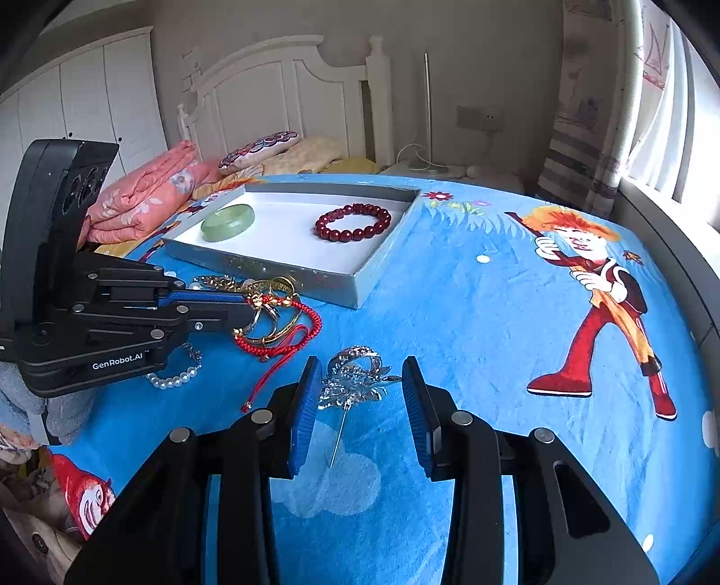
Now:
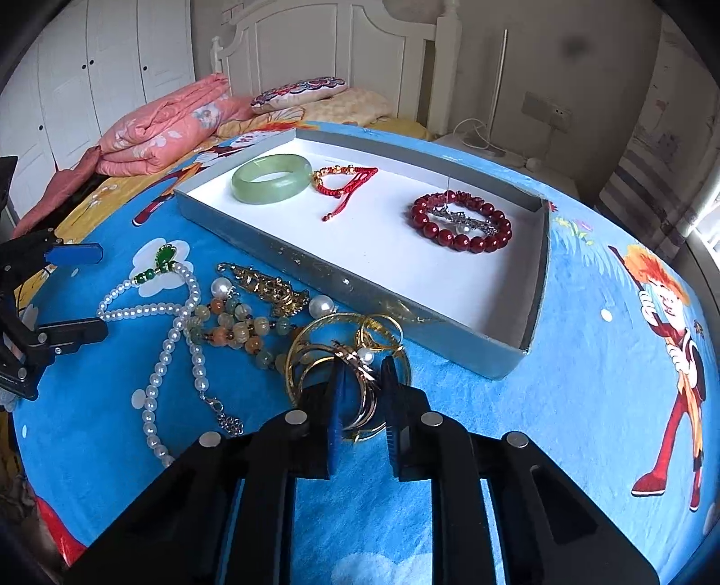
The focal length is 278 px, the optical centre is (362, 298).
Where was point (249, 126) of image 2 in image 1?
[219, 186]
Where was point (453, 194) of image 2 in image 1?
[350, 206]
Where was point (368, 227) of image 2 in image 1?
[287, 241]
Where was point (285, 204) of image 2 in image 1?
[236, 237]
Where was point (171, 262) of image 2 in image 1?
hidden
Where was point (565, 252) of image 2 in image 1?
[448, 224]
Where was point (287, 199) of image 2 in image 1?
[238, 234]
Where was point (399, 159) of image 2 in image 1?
[320, 192]
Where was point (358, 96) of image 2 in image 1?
[311, 145]
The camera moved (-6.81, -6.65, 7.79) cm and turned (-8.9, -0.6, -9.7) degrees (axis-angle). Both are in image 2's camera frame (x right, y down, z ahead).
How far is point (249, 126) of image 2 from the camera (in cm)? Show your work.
In image 1: (219, 186)
Lens distortion: too large to triangulate
Depth by eye ≈ 80.7 cm
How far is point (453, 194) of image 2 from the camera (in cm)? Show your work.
In image 1: (350, 206)
Lens distortion: too large to triangulate
Depth by eye ≈ 22.2 cm
